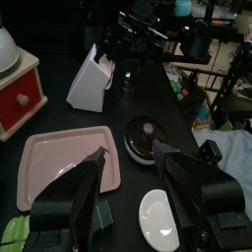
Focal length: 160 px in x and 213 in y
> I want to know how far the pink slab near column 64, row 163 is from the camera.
About 38.3 cm.
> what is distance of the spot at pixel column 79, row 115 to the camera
About 47.6 cm.
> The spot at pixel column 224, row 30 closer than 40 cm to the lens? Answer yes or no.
no
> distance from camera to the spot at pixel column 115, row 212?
The depth is 33.8 cm.
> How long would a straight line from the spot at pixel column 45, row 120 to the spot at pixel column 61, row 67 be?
roughly 21.4 cm
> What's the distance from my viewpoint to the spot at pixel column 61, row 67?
Looks like 59.2 cm.
